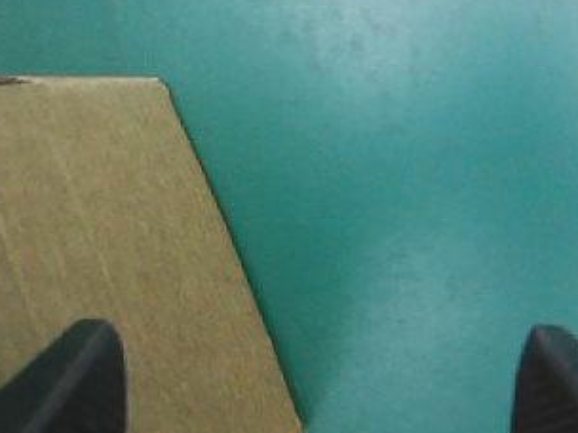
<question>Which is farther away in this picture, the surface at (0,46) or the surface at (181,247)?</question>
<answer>The surface at (0,46).</answer>
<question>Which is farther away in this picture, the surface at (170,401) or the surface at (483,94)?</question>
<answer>The surface at (483,94).</answer>
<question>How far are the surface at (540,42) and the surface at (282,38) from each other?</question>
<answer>Roughly 2.5 inches.</answer>
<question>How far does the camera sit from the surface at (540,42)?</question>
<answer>Roughly 8.6 inches.</answer>
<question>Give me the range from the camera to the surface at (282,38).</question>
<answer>Roughly 9.2 inches.</answer>
